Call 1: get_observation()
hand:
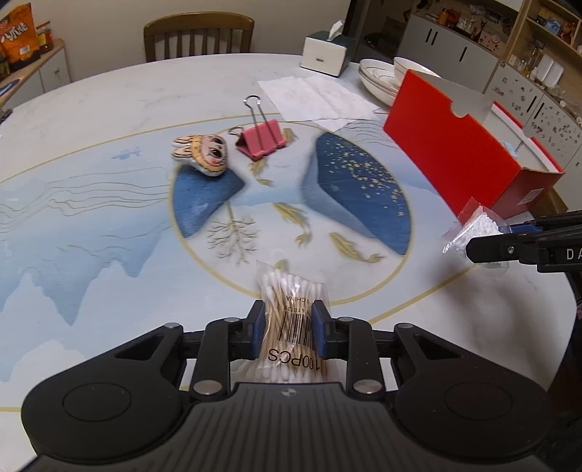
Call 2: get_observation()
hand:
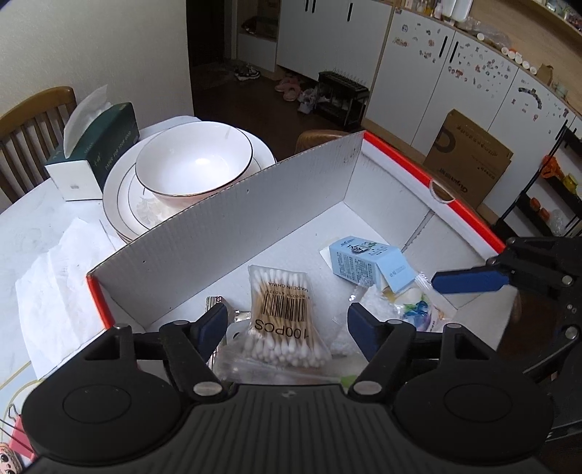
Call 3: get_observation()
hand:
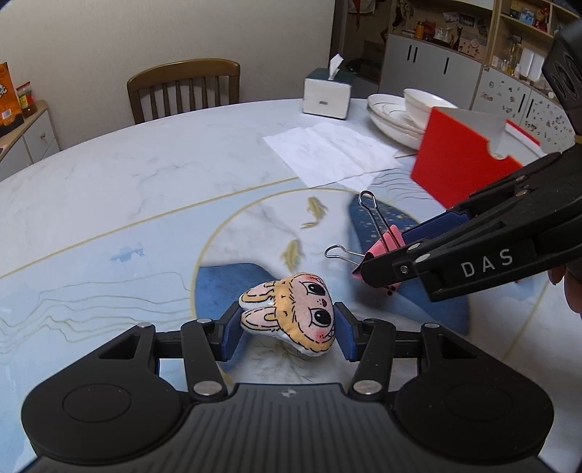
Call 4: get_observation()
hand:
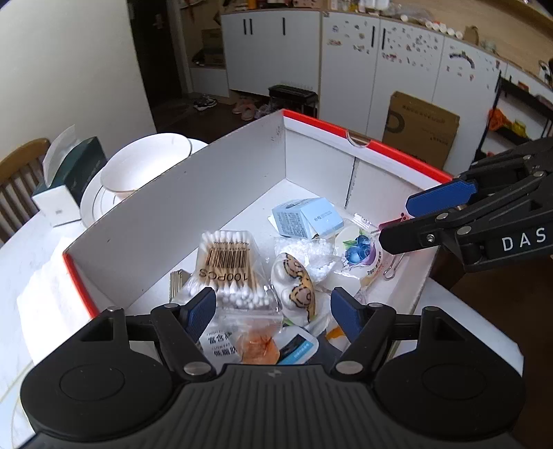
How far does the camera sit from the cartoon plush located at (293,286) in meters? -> approx. 0.154 m
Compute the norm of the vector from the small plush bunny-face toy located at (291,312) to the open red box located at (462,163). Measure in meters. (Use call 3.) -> approx. 0.271 m
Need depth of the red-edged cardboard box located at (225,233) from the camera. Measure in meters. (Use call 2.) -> approx. 0.224 m
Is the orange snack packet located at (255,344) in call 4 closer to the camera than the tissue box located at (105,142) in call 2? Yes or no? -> yes
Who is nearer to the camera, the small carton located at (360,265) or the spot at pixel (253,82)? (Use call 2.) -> the small carton located at (360,265)
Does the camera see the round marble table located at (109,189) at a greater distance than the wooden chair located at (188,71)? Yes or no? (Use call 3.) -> no
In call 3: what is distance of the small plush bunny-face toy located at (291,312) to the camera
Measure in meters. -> approx. 0.139 m
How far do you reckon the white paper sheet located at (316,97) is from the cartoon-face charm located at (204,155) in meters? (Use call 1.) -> approx. 0.250 m
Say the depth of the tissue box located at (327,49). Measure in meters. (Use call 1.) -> approx. 0.442 m
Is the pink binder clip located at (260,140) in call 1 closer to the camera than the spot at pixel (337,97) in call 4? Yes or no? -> yes
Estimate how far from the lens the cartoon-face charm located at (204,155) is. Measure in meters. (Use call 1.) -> approx. 0.239 m
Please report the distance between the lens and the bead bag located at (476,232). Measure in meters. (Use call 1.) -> approx. 0.173 m
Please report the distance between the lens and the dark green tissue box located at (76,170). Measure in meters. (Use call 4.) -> approx. 0.313 m
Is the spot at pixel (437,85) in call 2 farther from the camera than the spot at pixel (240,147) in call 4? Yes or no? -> yes
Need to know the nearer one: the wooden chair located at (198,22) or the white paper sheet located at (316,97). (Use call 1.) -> the white paper sheet
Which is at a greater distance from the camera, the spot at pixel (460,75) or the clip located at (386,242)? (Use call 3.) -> the spot at pixel (460,75)
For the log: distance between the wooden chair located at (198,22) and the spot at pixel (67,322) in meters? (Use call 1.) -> approx. 1.162 m
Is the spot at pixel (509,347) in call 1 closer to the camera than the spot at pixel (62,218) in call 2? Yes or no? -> yes
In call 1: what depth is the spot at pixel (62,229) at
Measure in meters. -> approx. 0.194 m
